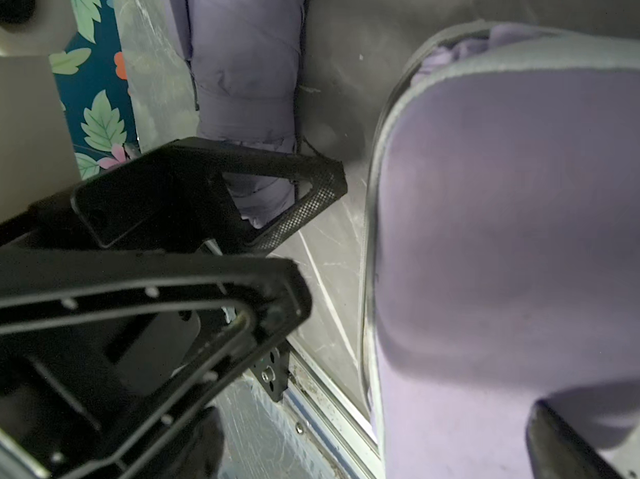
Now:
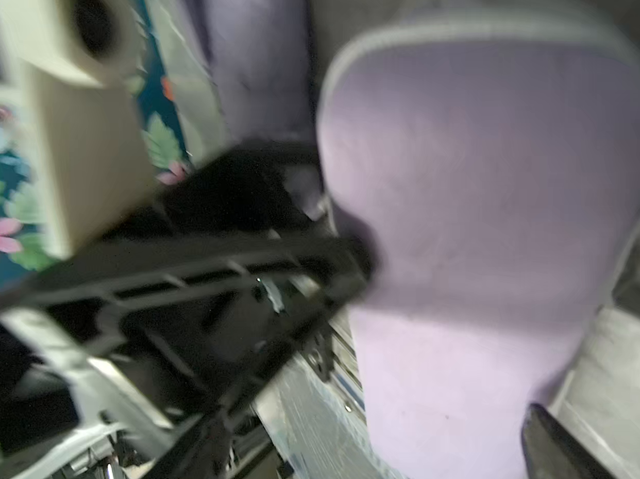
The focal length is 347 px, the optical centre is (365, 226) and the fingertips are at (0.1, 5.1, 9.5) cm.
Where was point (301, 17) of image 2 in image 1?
[295, 26]
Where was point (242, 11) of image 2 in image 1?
[230, 7]
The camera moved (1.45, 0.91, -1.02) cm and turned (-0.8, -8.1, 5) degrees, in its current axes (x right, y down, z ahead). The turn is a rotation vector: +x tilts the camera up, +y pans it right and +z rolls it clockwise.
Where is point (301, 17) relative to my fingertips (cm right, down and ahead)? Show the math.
Match in image 1: (295, 26)
Lens distortion: small
Corrected for the turn = (295, 26) rotated by (0.8, 8.1, -5) degrees = (328, 29)
Shift in x = 328 - 301 = 27 px
Pixels from centre = 328 - 365 = -37 px
Depth = (focal length · move right - pixels from centre · move ahead) / shift = (347 · 1.45 - (-37) · (-1.02)) / 27 = (503.15 - 37.74) / 27 = 465.41 / 27 = 17.2 cm
Right of the camera ≈ -3.2 cm
Down from the camera ≈ -9.7 cm
Offset = (right, down, depth) - fingertips = (-3.2, -9.7, 17.2) - (0.1, 5.1, 9.5) = (-3.3, -14.8, 7.7) cm
If I closed now, would that point be between the fingertips? no
